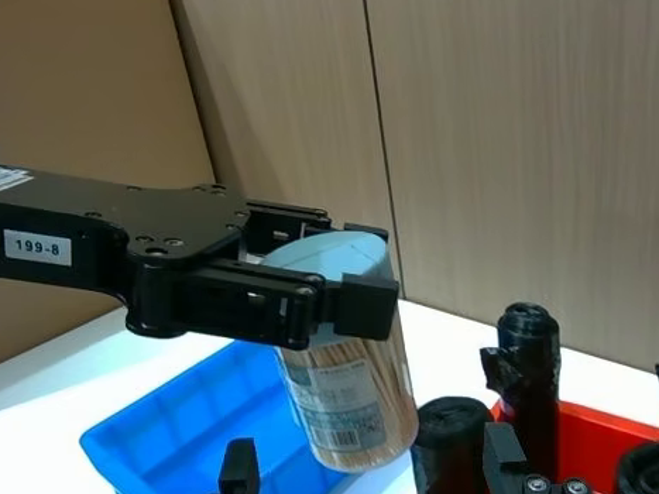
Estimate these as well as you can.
Prompt: Identify the one closer to the camera: the point at (580, 271) or the point at (123, 196).
Response: point at (123, 196)

Prompt: how far the point at (123, 196) from the point at (321, 150)
In meters, please.
Response: 0.560

Prompt: I want the one farther from the camera, the point at (349, 458) or the point at (107, 124).
Response: point at (107, 124)

Prompt: Let me check the distance from the point at (23, 54) to the point at (580, 271). In meters, please.
Response: 0.712

Prompt: Please tell me the depth of the point at (449, 59) as seen from the camera. In meters, please.
Response: 0.558

Prompt: Using depth, how far is the point at (349, 458) from the point at (449, 59)? In meters, please.
Response: 0.457

Prompt: How far from the camera would you say the point at (23, 54) is? In meters, please.
Response: 0.726

Prompt: What distance is the point at (321, 150) from the camera at? In meters, please.
Response: 0.744

